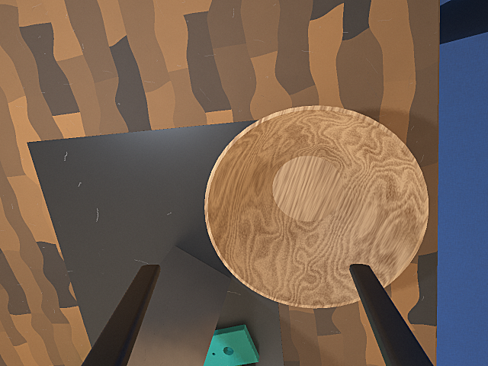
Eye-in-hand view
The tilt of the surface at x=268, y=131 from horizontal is 57 deg.
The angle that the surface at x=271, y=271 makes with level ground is 57 deg.
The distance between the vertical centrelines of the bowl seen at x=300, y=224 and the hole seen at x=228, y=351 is 22.5 centimeters.
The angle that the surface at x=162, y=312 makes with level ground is 90 deg.
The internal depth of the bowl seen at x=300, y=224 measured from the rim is 6.7 centimeters.
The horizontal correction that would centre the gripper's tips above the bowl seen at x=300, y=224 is 4.4 centimeters.
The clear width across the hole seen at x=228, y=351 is 1.3 centimeters.
